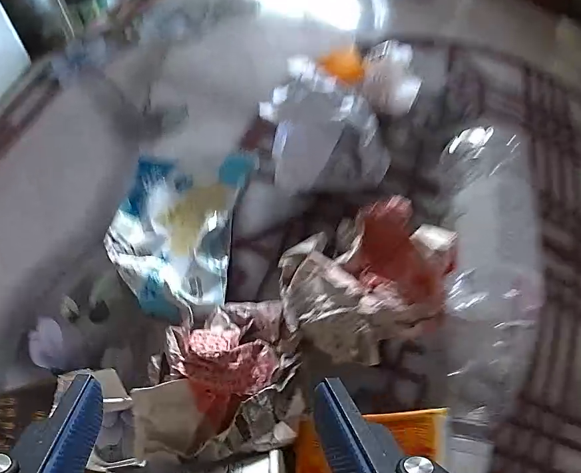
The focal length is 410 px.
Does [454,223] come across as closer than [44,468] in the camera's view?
No

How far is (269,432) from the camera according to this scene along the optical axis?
135 mm

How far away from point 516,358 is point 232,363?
124mm

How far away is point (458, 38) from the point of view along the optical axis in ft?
1.143

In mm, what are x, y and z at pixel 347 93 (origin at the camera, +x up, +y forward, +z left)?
(76, 211, -33)

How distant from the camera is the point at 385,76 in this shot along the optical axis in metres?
0.257

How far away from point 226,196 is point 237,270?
41mm

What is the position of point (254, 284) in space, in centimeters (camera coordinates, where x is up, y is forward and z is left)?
(-2.5, 21.5, 1.9)

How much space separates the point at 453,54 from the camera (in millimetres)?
332

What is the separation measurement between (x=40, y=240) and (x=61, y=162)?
0.215ft

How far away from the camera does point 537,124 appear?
29.3 centimetres

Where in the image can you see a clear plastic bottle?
(487, 227)

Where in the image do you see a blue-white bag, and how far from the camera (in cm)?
[182, 240], 21.1 cm

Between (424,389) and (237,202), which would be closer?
(424,389)

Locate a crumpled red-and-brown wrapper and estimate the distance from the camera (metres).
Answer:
[222,394], 0.128 metres

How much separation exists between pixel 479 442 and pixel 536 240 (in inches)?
3.69

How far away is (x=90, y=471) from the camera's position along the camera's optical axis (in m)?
0.140

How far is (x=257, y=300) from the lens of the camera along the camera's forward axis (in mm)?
210

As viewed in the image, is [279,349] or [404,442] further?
[279,349]

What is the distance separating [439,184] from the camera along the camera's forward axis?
0.253m
